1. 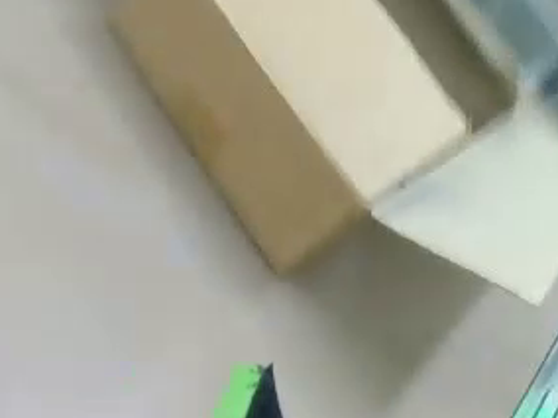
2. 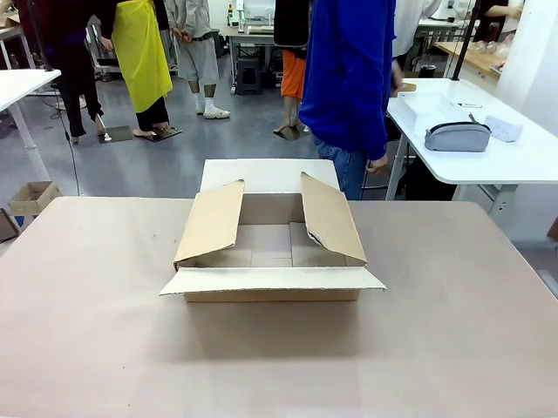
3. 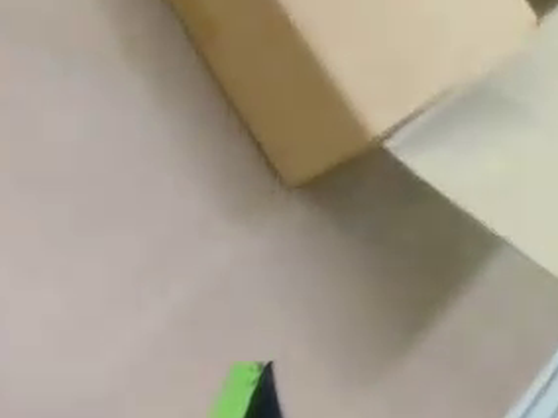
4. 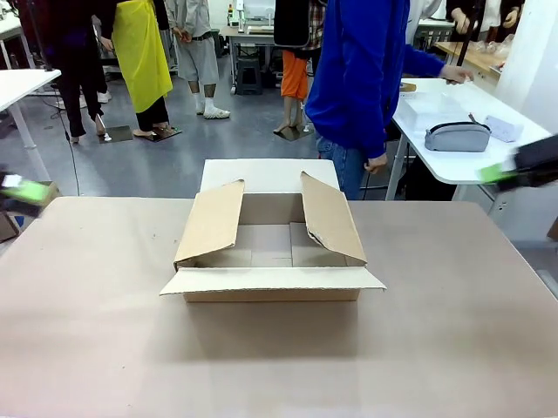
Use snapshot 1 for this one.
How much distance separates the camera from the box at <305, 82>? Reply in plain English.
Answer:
48.0 cm, roughly.
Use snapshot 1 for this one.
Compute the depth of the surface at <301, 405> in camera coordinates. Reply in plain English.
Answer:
About 47.0 cm.
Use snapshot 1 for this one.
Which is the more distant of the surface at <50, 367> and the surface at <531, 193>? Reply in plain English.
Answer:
The surface at <531, 193> is farther.
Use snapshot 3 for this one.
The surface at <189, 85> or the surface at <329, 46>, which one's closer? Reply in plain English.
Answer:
The surface at <329, 46> is closer to the camera.
